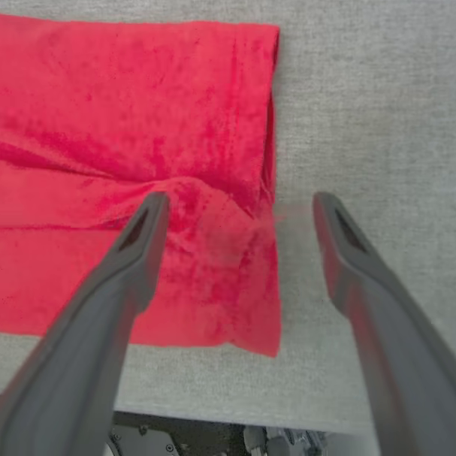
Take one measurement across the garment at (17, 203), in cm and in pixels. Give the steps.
Real size: about 13.6 cm
Edges: (13, 332), (25, 18)
Size in pixels = sqrt((25 - 13)^2 + (332 - 18)^2) = 314 px
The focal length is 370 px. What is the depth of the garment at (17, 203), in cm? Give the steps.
Depth = focal length * real size / size in pixels = 370 * 13.6 / 314 = 16.0 cm
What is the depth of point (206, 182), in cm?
14.1
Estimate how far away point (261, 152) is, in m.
0.138
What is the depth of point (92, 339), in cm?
6.7
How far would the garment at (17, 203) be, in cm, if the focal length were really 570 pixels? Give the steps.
Depth = focal length * real size / size in pixels = 570 * 13.6 / 314 = 24.7 cm
